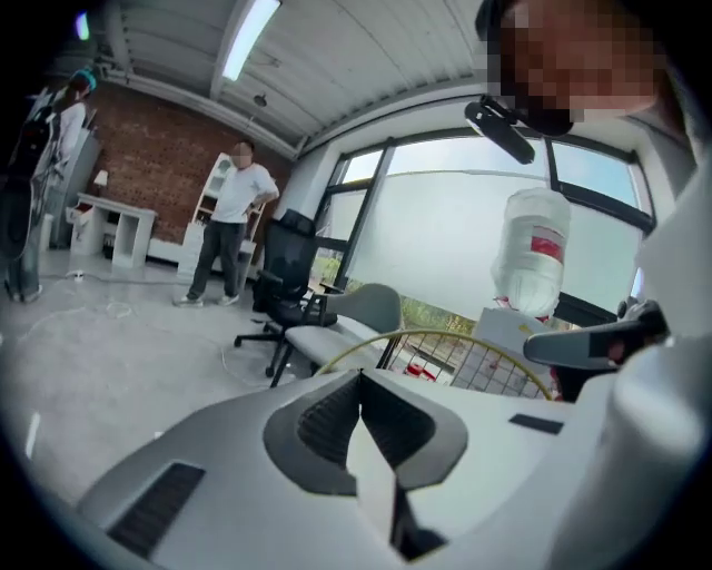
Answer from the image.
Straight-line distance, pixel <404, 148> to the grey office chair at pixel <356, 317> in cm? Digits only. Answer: 193
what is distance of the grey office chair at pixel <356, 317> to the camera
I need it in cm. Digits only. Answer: 97
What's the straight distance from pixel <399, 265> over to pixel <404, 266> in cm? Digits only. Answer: 5
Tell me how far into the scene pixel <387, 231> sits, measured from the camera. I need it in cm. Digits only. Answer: 156
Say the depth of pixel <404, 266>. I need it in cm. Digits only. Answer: 140
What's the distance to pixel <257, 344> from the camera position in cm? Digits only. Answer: 116
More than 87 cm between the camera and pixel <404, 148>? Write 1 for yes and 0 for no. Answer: 1
